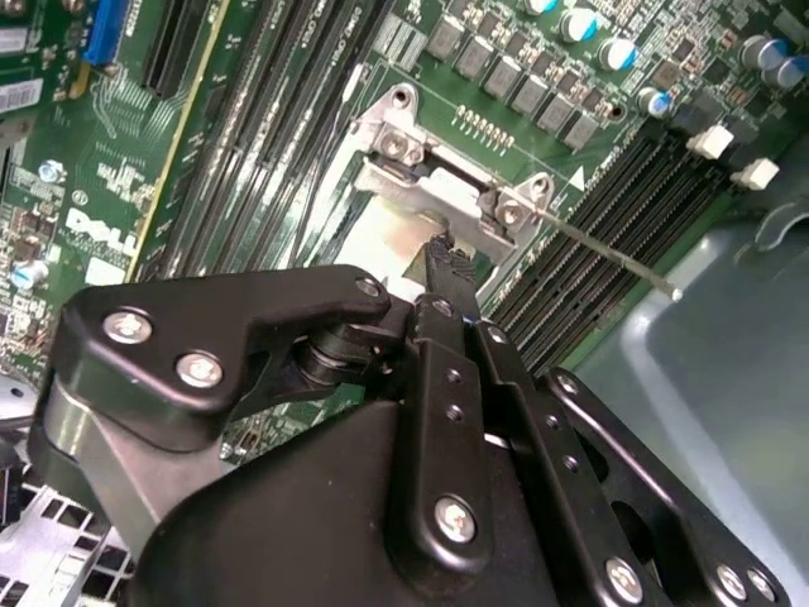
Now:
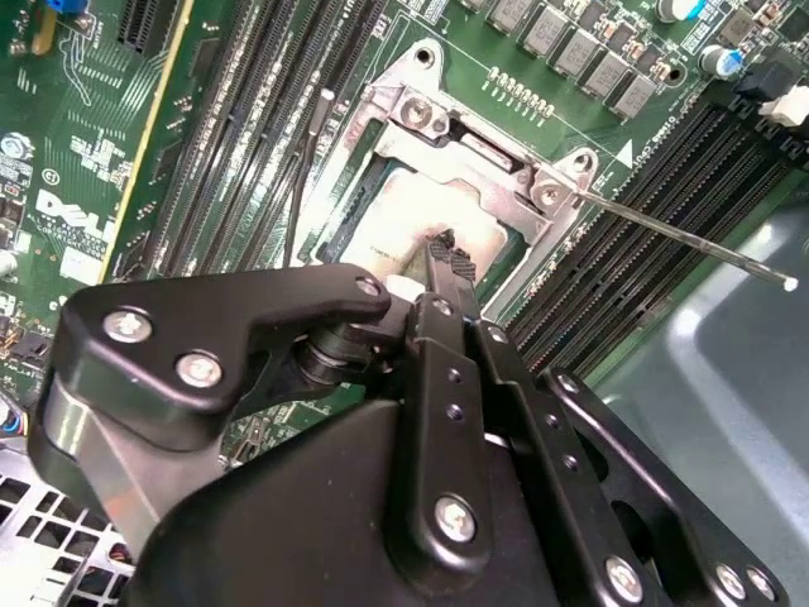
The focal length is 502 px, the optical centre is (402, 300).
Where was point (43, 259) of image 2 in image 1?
[71, 269]
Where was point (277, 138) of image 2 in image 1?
[275, 165]
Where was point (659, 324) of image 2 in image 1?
[615, 326]
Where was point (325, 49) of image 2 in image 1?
[316, 92]
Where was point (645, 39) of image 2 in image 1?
[589, 83]
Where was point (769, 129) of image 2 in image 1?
[694, 160]
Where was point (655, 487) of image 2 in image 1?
on the gripper
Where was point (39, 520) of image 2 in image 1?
[61, 503]
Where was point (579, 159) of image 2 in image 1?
[538, 183]
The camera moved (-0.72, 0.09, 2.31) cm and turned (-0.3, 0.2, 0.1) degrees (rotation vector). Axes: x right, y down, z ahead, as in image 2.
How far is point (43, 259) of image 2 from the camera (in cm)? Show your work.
Same point in image 1: (71, 269)
Lens distortion: small
With the camera's turn undone = (71, 269) rotated by (0.3, -0.2, -0.1) degrees = (68, 267)
Shift in x = 68 - 43 = 25 px
Pixels from centre = 68 - 402 = -334 px
Depth = (focal length * move right - pixels from centre * move ahead) / shift = (502 * (-0.72) - (-334) * 2.31) / 25 = (-361.44 - (-771.54)) / 25 = 410.1 / 25 = 16.4 cm
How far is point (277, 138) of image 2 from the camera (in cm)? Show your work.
Same point in image 1: (275, 165)
Lens distortion: small
With the camera's turn undone = (275, 165) rotated by (0.3, -0.2, -0.1) degrees = (273, 162)
Shift in y = 162 - 138 = 24 px
Pixels from centre = 162 - 300 = -138 px
Depth = (focal length * move down - pixels from centre * move ahead) / shift = (502 * 0.09 - (-138) * 2.31) / 24 = (45.18 - (-318.78)) / 24 = 363.96 / 24 = 15.2 cm
